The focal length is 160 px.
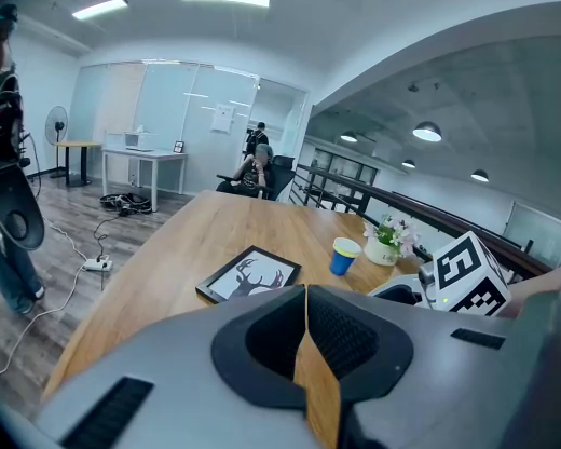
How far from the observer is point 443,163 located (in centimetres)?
343.0

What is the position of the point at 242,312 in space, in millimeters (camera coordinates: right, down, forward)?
(-20, 45, 80)

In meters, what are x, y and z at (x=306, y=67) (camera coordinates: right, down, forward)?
(0.400, -2.947, 2.240)

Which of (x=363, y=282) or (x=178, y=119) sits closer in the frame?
(x=363, y=282)

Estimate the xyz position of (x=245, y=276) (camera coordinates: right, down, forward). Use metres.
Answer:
(-0.079, 0.117, 0.360)

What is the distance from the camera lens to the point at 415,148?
13.834 ft

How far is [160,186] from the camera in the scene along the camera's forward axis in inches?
110.25

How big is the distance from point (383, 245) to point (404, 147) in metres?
6.351

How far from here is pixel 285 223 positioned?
0.692 m

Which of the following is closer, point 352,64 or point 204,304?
point 204,304

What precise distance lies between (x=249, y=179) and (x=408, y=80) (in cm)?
367.1

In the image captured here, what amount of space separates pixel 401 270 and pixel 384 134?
6.219m

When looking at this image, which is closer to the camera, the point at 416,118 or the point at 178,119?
the point at 178,119

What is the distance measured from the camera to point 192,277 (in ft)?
1.086

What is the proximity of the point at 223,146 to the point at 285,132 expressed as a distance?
1370 millimetres

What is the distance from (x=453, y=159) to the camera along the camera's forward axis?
10.174ft

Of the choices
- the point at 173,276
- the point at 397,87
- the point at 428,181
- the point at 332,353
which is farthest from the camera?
the point at 428,181

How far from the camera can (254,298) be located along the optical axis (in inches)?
3.68

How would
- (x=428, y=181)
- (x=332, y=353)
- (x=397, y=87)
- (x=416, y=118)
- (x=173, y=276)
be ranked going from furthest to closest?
(x=428, y=181), (x=416, y=118), (x=397, y=87), (x=173, y=276), (x=332, y=353)

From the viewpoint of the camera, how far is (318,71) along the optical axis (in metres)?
2.289

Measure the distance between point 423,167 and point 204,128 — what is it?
6.491 meters

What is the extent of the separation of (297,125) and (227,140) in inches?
52.45

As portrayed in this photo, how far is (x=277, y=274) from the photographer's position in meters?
0.386
